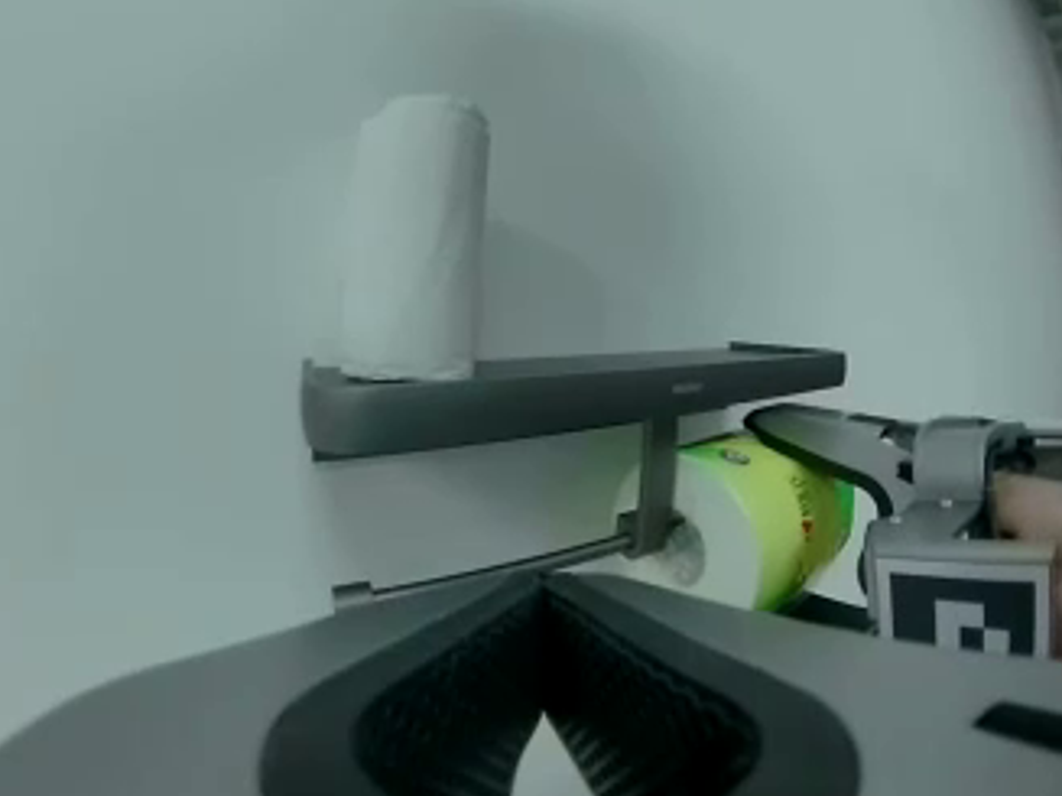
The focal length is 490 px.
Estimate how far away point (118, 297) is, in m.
0.18
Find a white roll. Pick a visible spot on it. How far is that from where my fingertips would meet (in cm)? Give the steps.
Where the fingertips would meet: pixel (574, 572), depth ≈ 11.0 cm
White roll: pixel (417, 209), depth ≈ 17.0 cm
Forward = object depth − fingertip depth = 17.0 − 11.0 = 6.0 cm
Right of the fingertips ≈ -5.2 cm
Down from the fingertips ≈ -10.3 cm
Total distance = √(forward² + right² + down²) = √(6.0² + (-5.2)² + (-10.3)²) = 13.0 cm
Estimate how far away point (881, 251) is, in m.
0.44
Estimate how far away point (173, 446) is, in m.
0.19
